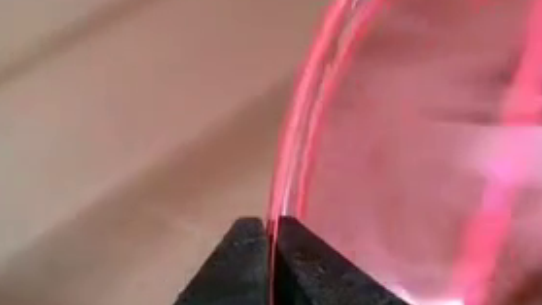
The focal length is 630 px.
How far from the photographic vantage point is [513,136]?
0.174 metres

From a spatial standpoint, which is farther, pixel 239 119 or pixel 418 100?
pixel 239 119

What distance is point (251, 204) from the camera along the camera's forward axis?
0.678 ft

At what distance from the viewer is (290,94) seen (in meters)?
0.203

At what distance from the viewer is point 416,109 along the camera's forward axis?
0.156 meters

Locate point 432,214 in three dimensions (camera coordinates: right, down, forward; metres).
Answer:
(0.040, 0.016, 0.164)

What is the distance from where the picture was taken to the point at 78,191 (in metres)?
0.165

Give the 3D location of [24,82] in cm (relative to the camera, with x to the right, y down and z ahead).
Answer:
(-6.0, -1.7, 14.8)

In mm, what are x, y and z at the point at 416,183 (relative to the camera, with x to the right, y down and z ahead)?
(35, 8, 160)

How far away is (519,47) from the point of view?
169mm

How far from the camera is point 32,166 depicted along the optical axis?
15.5cm

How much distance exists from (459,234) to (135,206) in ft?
0.289

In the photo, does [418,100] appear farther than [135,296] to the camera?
No

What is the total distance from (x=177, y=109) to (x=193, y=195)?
0.093 ft

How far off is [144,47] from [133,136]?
25mm

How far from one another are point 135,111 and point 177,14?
29mm

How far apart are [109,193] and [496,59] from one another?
108 millimetres

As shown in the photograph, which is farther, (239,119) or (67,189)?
(239,119)

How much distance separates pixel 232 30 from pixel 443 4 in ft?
0.195

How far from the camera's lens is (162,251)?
0.189 metres

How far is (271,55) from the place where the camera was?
19.3 cm
